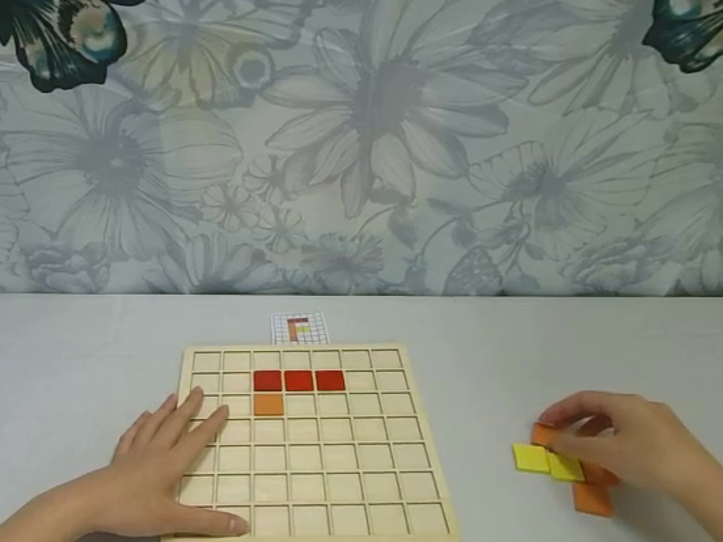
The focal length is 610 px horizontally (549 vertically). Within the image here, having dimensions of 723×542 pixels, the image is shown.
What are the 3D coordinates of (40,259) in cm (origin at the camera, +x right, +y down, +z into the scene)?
(-34.7, -1.4, 62.2)

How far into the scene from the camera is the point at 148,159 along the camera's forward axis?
0.573 m

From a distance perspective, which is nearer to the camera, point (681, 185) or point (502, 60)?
point (502, 60)

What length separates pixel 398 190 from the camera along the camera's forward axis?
0.625 m

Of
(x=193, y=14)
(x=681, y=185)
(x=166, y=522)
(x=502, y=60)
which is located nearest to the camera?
(x=166, y=522)

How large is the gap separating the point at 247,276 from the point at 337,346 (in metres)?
0.144

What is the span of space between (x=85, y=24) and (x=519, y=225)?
461 mm

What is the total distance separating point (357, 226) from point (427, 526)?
31.3cm

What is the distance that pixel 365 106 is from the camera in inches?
21.17

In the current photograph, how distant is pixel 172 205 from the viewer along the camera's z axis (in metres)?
0.606

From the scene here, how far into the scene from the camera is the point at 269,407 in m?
0.550

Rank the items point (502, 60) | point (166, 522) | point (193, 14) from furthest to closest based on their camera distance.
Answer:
point (502, 60)
point (193, 14)
point (166, 522)

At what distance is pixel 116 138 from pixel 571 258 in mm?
494

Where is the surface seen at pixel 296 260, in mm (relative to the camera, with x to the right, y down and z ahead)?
(-73, -13, 680)

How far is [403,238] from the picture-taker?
2.187ft

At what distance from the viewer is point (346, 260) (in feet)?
2.199

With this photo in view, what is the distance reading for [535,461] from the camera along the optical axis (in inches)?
21.03

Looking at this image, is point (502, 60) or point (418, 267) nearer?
point (502, 60)

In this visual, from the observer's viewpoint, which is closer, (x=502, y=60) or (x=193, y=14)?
(x=193, y=14)

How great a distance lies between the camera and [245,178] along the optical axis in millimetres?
601

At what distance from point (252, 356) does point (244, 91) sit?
0.916ft

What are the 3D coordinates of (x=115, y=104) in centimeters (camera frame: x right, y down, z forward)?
(-22.4, -17.0, 53.2)

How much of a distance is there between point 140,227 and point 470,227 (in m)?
0.344
